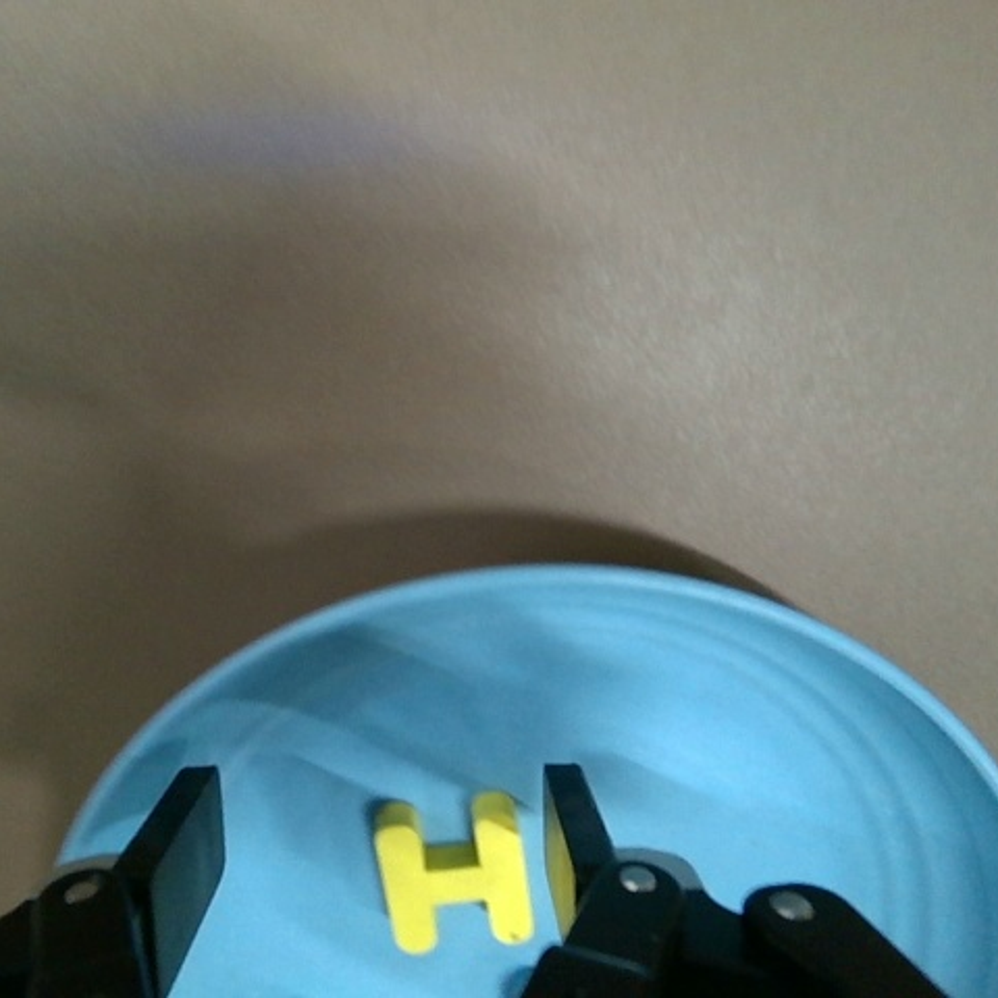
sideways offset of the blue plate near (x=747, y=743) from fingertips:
right 2.8 inches
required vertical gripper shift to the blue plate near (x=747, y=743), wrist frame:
up 0.5 inches
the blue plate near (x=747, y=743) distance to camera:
6.1 inches
